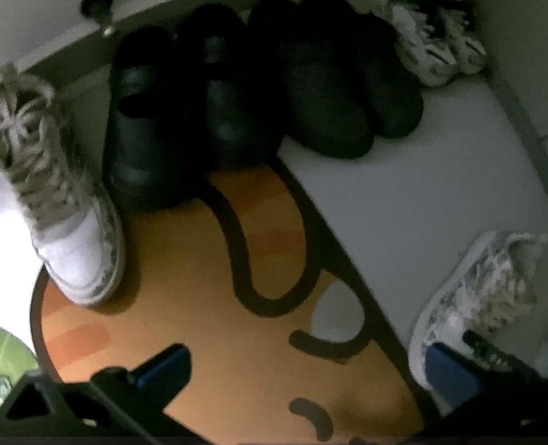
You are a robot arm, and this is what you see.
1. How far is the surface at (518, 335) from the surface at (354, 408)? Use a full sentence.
distance from the surface at (518, 335) to the surface at (354, 408) is roughly 0.356 m
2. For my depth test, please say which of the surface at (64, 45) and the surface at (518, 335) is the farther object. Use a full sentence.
Seen from the camera, of the surface at (64, 45) and the surface at (518, 335) the further one is the surface at (518, 335).
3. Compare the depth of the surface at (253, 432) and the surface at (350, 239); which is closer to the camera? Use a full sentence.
In this photo, of the surface at (253, 432) and the surface at (350, 239), the one closer to the camera is the surface at (253, 432).
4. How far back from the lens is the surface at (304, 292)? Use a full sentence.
From the lens, the surface at (304, 292) is about 0.446 m away.
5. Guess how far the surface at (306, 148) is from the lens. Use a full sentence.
The surface at (306, 148) appears at a camera distance of 0.471 m.
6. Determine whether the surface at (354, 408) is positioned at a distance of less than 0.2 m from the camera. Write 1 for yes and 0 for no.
0
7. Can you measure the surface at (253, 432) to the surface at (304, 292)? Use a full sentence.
The straight-line distance between the surface at (253, 432) and the surface at (304, 292) is 0.191 m.
